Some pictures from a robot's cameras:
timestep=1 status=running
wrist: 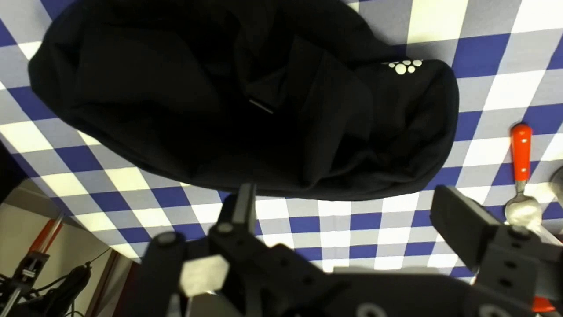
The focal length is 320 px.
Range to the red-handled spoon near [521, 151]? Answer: About 36.1 centimetres
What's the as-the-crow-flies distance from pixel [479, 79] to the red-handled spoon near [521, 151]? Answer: About 11.0 centimetres
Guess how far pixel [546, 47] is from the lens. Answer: About 29.9 centimetres
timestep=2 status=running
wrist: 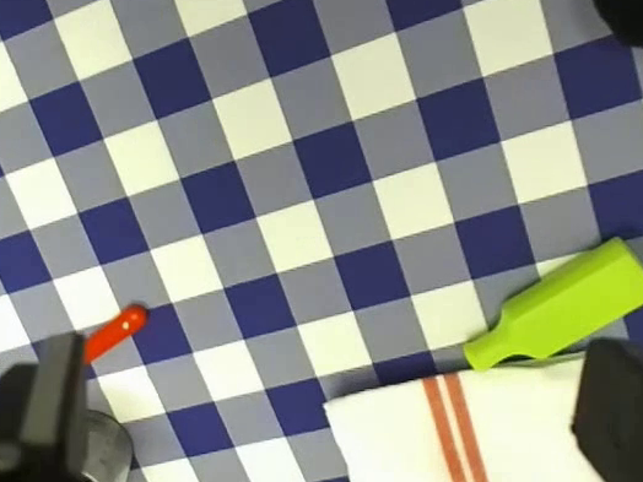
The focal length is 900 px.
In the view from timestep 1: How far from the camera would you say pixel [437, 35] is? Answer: About 29.0 centimetres
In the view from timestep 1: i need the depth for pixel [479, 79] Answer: About 31.9 centimetres
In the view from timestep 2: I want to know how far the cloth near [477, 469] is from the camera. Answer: About 66.8 centimetres
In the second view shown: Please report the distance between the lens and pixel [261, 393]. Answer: About 68.3 centimetres
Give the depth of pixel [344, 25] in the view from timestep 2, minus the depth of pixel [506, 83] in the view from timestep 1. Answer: 26.1 centimetres
